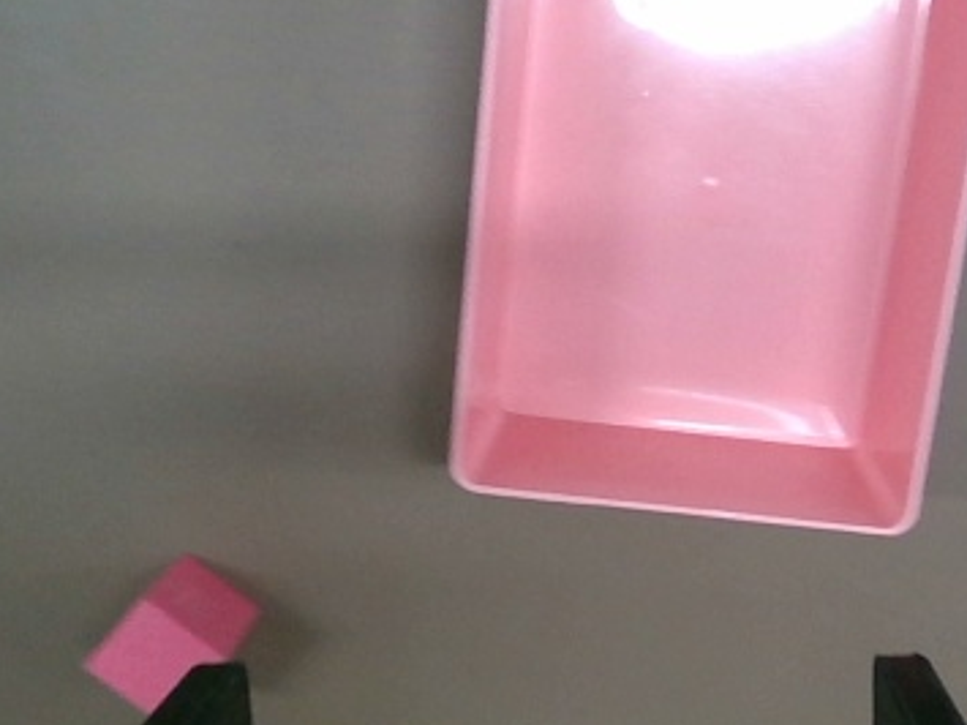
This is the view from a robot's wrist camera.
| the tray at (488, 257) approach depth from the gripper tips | 41.9cm |
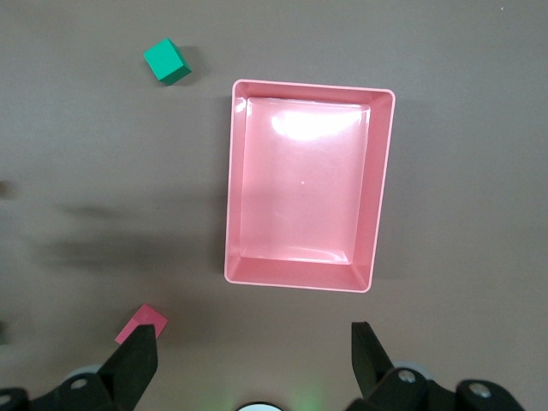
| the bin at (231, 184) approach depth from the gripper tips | 38.5cm |
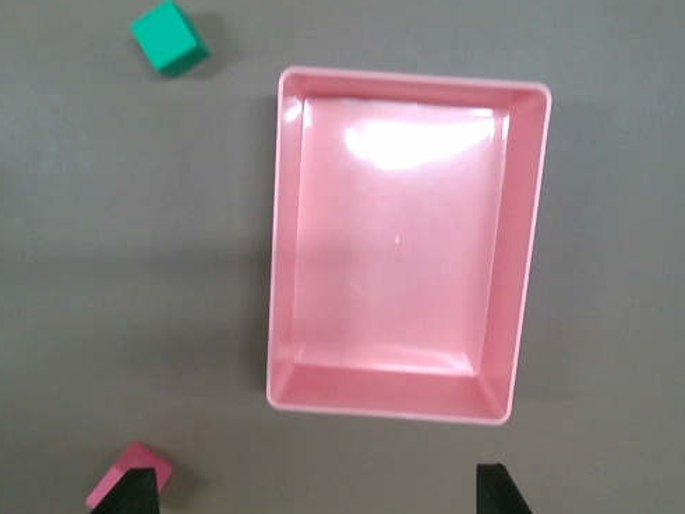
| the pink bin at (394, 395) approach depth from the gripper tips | 39.7cm |
